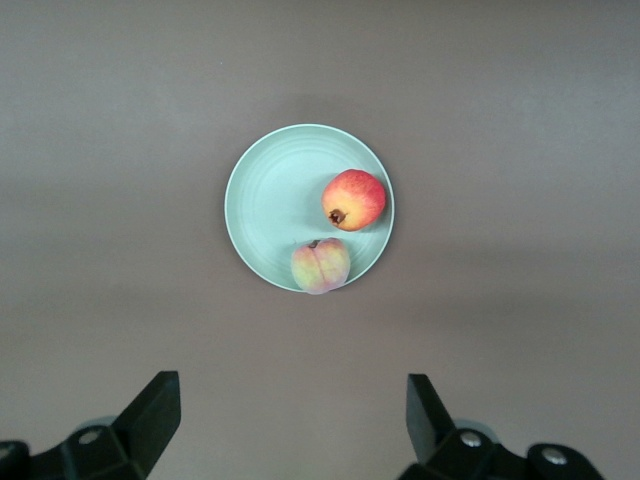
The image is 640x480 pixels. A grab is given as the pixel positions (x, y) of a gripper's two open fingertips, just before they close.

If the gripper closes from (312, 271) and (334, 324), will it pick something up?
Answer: No

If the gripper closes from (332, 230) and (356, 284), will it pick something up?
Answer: No

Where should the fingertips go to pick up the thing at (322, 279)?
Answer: [[286, 259], [353, 271]]

